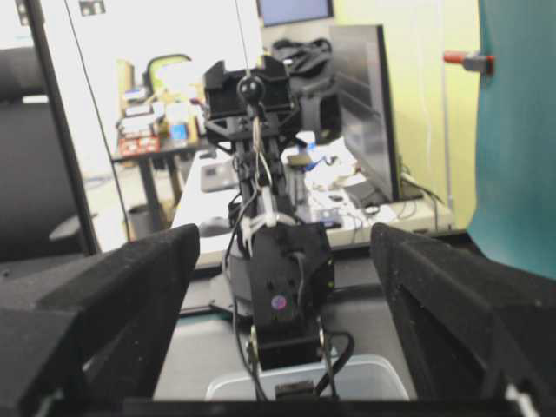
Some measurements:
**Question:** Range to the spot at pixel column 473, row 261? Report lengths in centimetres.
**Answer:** 11.0

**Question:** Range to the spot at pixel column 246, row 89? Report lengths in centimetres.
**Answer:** 56.2

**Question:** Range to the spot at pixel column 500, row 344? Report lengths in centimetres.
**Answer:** 8.0

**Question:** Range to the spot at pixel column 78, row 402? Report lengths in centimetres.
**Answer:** 8.6

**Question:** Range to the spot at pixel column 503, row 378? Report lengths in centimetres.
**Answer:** 7.9

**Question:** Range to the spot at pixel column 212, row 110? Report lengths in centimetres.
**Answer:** 62.8

